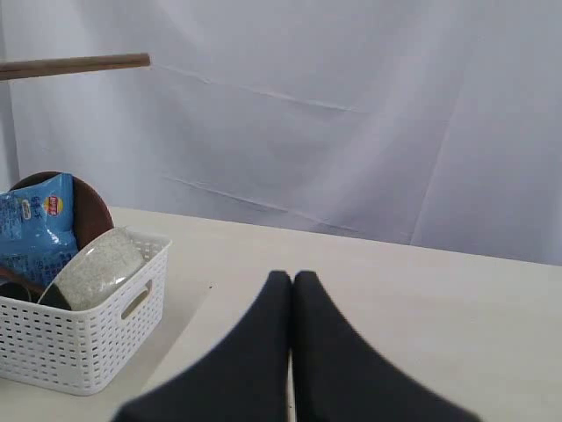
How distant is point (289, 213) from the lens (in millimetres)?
920

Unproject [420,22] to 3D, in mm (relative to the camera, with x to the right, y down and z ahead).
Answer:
(233, -284, 727)

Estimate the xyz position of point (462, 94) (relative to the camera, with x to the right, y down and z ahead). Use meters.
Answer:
(0.315, -0.171, 0.756)

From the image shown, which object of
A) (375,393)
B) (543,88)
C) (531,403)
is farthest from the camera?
(543,88)

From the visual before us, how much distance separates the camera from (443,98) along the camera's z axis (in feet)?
2.511

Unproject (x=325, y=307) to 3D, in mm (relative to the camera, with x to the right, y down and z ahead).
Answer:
(10, 25, 94)

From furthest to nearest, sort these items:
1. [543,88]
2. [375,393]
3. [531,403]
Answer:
[543,88]
[531,403]
[375,393]

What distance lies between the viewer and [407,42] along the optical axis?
74.3cm

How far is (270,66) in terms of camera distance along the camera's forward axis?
0.807 metres

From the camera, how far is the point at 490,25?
2.313 ft

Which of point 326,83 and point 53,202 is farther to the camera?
point 326,83

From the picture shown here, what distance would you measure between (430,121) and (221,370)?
787 millimetres

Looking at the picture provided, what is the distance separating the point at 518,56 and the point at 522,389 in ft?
1.753

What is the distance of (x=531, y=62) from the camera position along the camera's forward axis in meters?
0.713

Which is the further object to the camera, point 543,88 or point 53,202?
point 543,88

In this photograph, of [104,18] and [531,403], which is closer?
[531,403]

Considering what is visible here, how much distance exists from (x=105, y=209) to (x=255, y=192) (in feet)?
1.506

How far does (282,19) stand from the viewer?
77.0cm

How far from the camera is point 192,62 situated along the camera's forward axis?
0.831 metres

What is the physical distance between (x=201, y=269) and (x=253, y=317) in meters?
0.485

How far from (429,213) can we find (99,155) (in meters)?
0.703

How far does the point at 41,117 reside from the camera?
0.937 metres

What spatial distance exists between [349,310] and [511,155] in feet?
1.563
